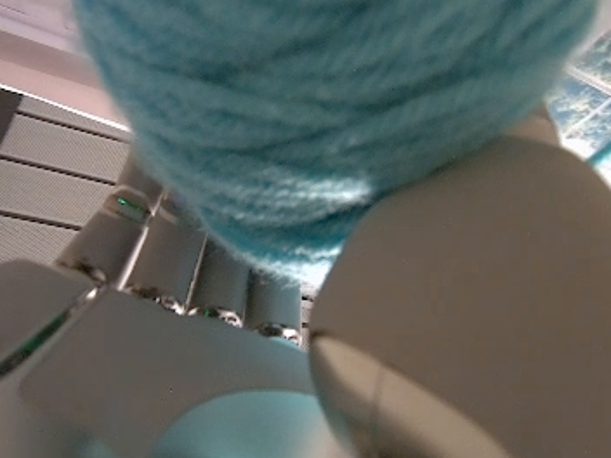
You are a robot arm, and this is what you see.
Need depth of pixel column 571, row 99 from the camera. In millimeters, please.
It's about 741 millimeters away.

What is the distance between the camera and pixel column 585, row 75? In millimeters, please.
702 millimeters or so.

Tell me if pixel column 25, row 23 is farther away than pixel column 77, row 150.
No.

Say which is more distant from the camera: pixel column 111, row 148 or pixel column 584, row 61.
Farther: pixel column 111, row 148

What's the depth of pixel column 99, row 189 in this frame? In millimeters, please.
Approximately 1349 millimeters.

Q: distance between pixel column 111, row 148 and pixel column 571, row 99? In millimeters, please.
I get 1431 millimeters.

